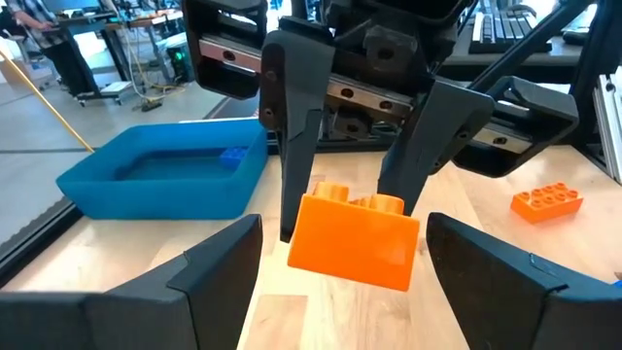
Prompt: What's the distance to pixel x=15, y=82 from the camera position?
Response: ~416.6 centimeters

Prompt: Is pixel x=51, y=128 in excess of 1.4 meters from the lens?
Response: yep

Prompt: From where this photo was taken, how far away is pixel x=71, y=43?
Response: ~363.9 centimeters

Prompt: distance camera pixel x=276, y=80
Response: ~14.1 centimeters

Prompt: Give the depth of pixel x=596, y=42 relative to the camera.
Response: ~41.2 centimeters

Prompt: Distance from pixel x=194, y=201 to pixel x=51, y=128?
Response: ~402.2 centimeters

